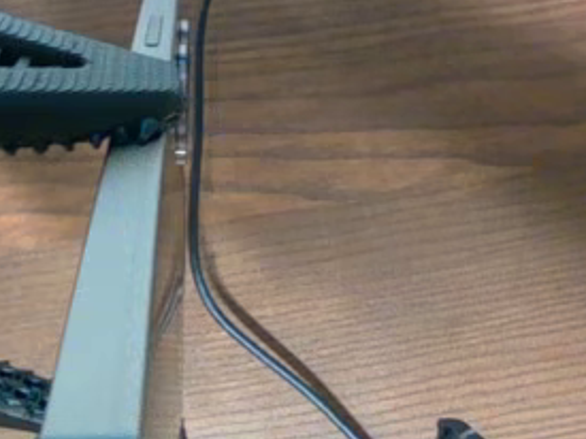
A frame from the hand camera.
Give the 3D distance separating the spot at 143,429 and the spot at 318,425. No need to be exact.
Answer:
About 10 inches.
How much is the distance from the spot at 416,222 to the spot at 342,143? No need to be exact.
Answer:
About 2 inches.
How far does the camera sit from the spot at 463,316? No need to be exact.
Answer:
About 13 inches.
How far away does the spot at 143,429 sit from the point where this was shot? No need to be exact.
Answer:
About 3 inches.
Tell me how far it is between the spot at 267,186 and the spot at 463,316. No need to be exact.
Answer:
About 4 inches.
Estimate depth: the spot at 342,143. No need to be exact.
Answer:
About 13 inches.
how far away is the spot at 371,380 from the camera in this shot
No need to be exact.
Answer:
About 12 inches.
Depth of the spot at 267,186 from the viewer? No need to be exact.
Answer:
About 13 inches.
